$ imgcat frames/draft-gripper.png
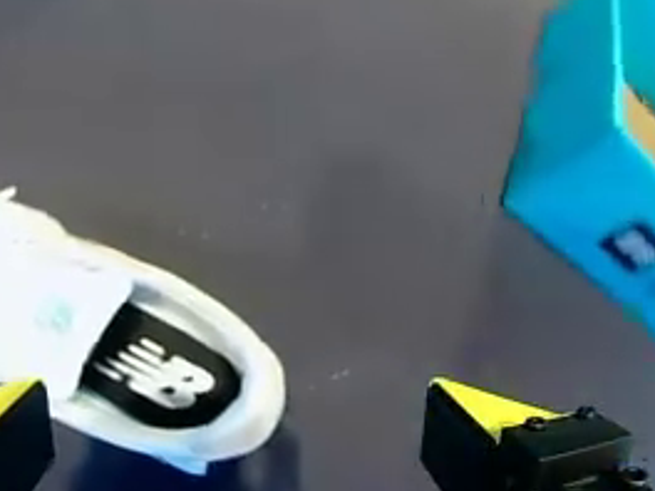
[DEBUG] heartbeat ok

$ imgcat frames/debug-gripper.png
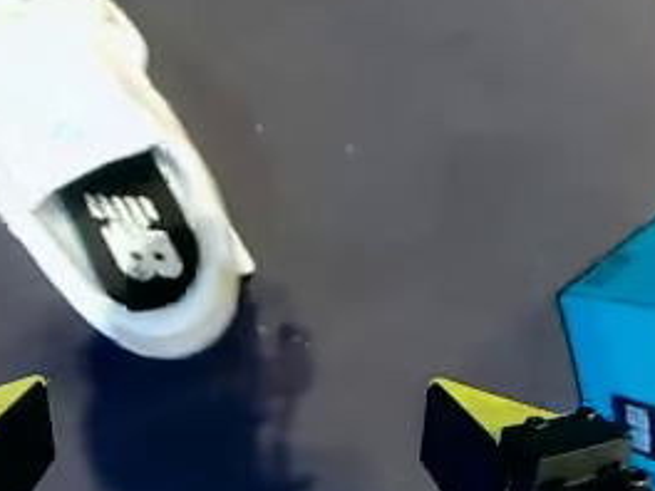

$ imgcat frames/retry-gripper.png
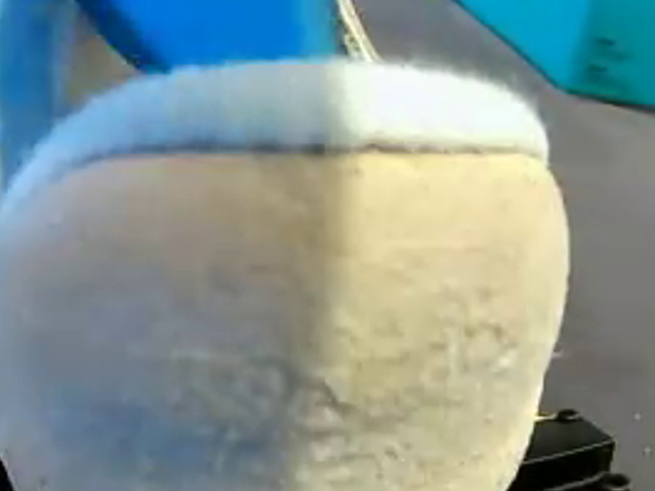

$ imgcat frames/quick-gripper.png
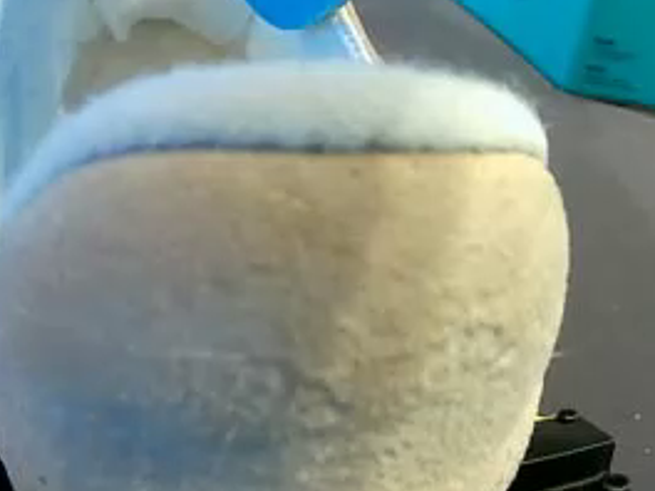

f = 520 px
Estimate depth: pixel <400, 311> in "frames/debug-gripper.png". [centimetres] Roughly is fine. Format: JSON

{"result_cm": 35}

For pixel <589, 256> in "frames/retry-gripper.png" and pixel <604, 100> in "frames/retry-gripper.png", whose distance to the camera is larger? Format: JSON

{"result": "pixel <604, 100> in \"frames/retry-gripper.png\""}

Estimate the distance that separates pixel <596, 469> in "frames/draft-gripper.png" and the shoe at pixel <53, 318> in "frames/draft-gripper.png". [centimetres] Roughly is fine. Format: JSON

{"result_cm": 20}

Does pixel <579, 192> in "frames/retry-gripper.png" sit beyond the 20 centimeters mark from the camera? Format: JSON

{"result": true}

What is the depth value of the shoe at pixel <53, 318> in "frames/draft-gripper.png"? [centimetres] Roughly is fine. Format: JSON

{"result_cm": 20}

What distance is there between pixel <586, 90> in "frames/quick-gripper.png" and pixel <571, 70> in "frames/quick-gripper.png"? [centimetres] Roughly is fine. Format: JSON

{"result_cm": 2}

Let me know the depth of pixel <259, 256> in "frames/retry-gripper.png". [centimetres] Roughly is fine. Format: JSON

{"result_cm": 5}

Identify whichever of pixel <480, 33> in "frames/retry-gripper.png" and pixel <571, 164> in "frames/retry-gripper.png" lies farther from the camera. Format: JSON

{"result": "pixel <480, 33> in \"frames/retry-gripper.png\""}

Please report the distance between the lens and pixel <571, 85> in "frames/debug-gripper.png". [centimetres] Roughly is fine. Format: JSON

{"result_cm": 39}

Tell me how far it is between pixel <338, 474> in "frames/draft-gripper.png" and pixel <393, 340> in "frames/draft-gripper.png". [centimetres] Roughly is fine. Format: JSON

{"result_cm": 10}

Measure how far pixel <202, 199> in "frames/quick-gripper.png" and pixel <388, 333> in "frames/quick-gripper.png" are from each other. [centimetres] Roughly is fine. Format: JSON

{"result_cm": 2}

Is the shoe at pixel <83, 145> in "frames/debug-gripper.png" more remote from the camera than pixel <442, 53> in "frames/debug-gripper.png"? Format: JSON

{"result": false}

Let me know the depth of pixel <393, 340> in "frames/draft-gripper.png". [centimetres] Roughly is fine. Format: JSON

{"result_cm": 37}

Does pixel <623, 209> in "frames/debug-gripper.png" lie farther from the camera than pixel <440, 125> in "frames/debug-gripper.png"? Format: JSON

{"result": true}

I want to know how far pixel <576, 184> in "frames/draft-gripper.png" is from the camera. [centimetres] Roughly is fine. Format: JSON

{"result_cm": 37}

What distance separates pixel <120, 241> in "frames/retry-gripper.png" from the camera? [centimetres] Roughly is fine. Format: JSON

{"result_cm": 4}

